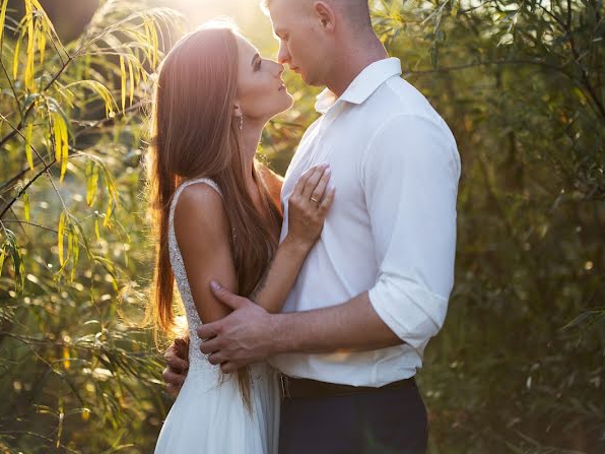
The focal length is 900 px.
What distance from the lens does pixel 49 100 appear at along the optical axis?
2.46 meters

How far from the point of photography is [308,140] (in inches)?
86.9

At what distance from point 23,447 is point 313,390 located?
1.47m

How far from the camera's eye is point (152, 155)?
2.28 metres

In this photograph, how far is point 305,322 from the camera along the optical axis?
1.86 meters

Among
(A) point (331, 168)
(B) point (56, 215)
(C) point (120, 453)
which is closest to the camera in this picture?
(A) point (331, 168)

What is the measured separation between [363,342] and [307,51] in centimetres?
73

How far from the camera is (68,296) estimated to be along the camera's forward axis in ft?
11.6

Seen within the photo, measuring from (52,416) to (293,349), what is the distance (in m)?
1.93

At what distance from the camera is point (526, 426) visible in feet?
12.1

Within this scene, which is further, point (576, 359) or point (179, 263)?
point (576, 359)

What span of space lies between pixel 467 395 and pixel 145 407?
4.46 ft

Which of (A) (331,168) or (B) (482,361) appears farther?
(B) (482,361)

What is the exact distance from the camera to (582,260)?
389cm

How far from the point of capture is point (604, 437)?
313 centimetres

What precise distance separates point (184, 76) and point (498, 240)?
2298 mm

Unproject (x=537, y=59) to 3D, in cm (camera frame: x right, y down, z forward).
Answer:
(85, -61, 327)

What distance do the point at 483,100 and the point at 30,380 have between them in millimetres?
2130

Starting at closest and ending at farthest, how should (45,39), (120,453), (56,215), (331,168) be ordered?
(331,168) → (45,39) → (120,453) → (56,215)

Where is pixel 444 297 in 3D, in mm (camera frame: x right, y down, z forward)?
(284, 140, 1817)

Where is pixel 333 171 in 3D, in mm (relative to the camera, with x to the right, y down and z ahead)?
(67, -121, 1956)

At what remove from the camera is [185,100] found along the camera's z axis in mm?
2159
